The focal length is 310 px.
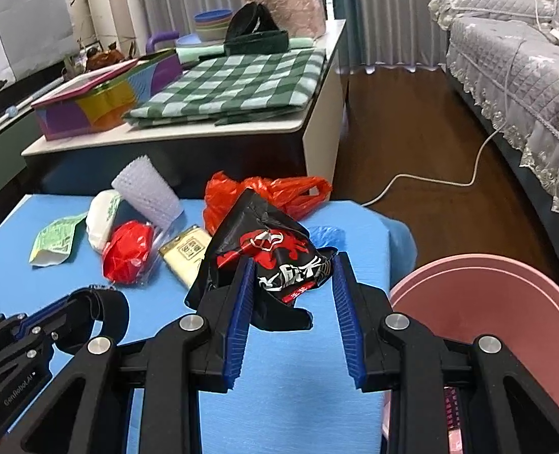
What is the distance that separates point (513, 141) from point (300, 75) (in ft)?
2.304

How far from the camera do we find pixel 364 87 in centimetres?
155.8

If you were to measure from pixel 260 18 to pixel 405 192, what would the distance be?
0.608 metres

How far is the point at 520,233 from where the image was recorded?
2.064 ft

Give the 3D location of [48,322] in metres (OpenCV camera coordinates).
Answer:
(-0.149, 0.067, 0.156)

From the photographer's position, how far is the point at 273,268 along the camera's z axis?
125mm

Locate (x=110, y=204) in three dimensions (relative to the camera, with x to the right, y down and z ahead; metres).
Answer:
(-0.217, -0.024, 0.360)

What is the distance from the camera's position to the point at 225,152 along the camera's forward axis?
1.180ft

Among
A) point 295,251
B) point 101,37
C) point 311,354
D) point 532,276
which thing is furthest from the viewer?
point 101,37

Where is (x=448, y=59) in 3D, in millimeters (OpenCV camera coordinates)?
(844, -811, 1224)

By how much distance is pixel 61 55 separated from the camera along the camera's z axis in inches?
50.26

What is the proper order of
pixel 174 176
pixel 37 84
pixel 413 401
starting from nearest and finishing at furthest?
pixel 413 401 → pixel 174 176 → pixel 37 84

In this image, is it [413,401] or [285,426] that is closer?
[413,401]

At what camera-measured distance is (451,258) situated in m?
0.314

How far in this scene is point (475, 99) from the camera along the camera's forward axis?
3.055 ft

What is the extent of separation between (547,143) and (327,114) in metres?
0.524

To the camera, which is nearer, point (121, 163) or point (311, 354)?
point (311, 354)

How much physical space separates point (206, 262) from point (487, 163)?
1.046 metres

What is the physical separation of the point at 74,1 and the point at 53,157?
182.1 centimetres

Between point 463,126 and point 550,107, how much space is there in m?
0.654

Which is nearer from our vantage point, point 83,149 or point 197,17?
point 83,149

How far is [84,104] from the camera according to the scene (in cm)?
40.1

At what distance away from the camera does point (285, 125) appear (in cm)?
32.3
